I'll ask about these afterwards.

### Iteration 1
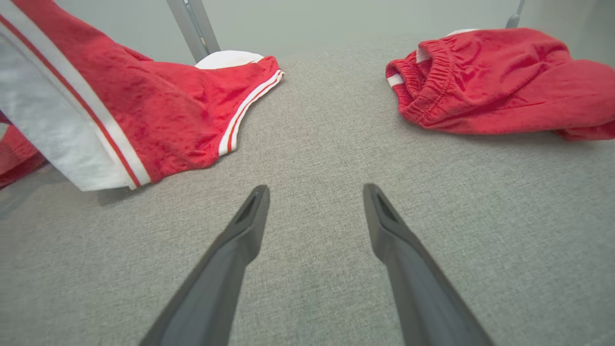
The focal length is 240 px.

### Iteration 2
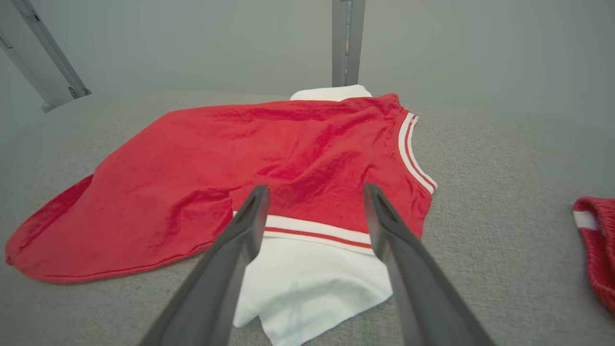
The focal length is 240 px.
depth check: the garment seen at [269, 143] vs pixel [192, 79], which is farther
pixel [192, 79]
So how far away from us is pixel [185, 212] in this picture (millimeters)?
226
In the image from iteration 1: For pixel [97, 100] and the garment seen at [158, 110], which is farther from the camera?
garment seen at [158, 110]
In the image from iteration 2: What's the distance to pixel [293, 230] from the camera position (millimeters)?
208
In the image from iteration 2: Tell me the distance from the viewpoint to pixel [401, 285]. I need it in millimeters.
68
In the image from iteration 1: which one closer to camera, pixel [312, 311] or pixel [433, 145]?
pixel [312, 311]
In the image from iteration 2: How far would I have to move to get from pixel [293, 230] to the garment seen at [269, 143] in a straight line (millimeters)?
133
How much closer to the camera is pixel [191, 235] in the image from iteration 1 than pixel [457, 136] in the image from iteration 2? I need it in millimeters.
142
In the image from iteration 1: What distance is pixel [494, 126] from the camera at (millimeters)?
182
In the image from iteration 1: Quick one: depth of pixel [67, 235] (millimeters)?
184
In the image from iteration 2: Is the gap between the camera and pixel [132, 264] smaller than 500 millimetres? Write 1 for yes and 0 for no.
1
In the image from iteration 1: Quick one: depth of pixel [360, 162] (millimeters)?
195
